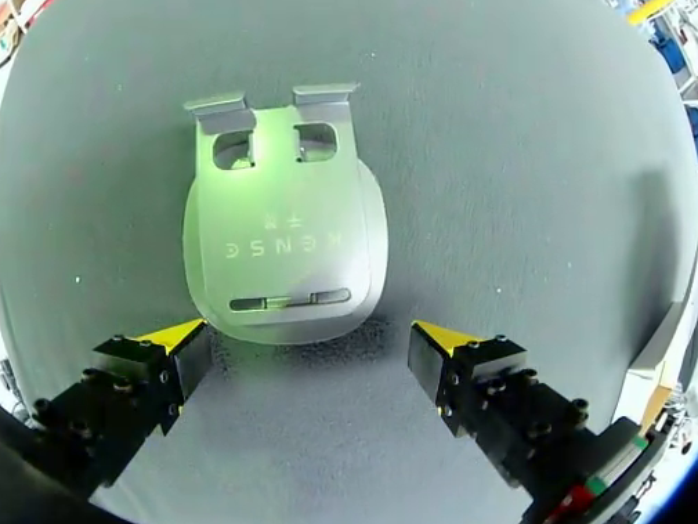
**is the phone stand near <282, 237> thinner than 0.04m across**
No

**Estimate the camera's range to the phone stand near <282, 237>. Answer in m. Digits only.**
0.097

